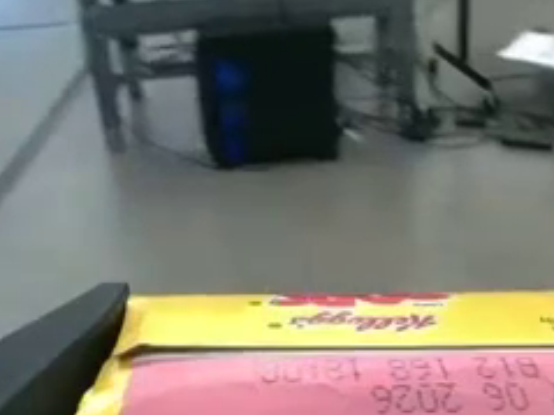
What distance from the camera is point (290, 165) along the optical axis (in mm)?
2694

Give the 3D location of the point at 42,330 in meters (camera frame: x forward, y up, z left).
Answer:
(0.091, -0.015, 0.028)

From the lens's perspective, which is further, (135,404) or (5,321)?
(5,321)

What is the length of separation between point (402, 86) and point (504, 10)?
4.722ft

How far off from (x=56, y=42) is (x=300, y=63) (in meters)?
2.421

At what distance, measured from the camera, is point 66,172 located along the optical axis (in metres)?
2.785

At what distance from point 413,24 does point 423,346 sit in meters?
2.864

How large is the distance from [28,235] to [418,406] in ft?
8.040

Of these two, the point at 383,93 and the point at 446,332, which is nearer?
the point at 446,332

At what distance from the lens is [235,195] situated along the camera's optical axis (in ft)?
8.287

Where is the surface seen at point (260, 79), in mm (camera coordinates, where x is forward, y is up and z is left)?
(2541, 433, 54)

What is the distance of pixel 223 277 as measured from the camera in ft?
6.890

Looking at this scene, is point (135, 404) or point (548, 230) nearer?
point (135, 404)

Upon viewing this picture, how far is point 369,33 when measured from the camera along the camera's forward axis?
10.121 ft

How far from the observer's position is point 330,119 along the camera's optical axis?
2.630m

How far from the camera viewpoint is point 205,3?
8.716ft

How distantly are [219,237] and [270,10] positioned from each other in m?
0.827

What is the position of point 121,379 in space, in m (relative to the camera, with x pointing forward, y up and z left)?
(0.080, -0.018, 0.016)

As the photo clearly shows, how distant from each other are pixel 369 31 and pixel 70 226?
146.2 centimetres

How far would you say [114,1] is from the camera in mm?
2842

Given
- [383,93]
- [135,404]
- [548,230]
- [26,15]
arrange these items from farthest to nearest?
[26,15] > [383,93] > [548,230] > [135,404]

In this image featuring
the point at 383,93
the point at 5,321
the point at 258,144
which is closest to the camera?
the point at 5,321

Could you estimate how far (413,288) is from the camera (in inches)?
77.35
